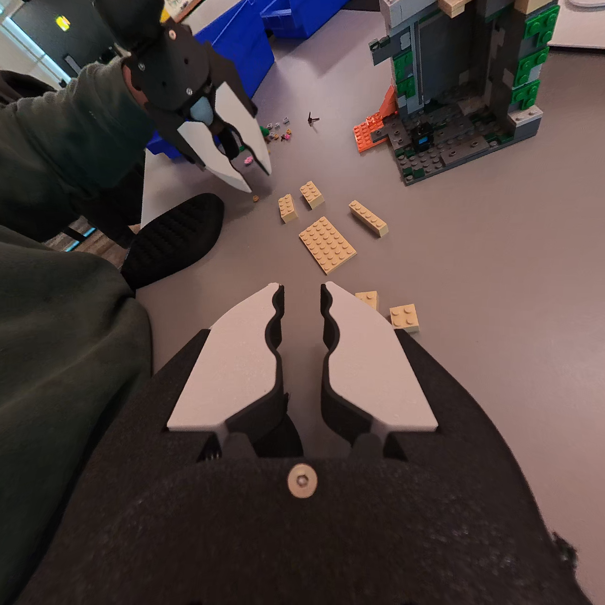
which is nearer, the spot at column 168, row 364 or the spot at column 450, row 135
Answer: The spot at column 168, row 364
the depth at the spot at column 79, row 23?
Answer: About 372.0 cm
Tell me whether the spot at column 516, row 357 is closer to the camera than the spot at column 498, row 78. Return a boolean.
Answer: True
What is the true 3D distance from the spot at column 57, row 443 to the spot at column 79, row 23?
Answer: About 629.2 cm
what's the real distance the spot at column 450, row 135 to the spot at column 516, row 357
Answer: About 20.0 cm
